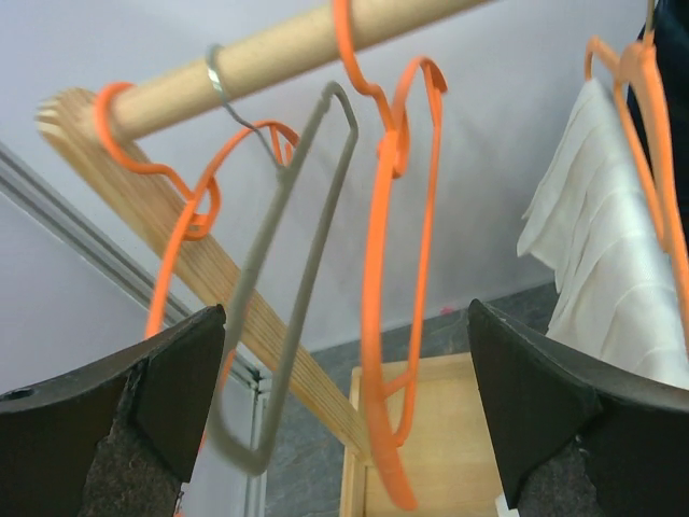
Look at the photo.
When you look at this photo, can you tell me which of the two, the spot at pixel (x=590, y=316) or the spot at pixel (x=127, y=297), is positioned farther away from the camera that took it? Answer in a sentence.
The spot at pixel (x=127, y=297) sits farther back.
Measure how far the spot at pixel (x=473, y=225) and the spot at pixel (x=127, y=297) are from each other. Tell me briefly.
Looks like 52.6 centimetres.
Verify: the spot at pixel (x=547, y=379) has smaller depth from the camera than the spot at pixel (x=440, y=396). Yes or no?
Yes
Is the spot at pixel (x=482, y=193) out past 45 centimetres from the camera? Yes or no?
Yes
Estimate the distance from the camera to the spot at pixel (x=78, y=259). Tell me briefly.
55.8 centimetres.
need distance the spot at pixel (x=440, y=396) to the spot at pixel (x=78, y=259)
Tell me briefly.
About 55.2 centimetres apart.
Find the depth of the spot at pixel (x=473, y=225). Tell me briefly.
63.2 centimetres from the camera.
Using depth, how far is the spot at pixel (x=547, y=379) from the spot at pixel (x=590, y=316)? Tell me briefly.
Around 30.1 centimetres.
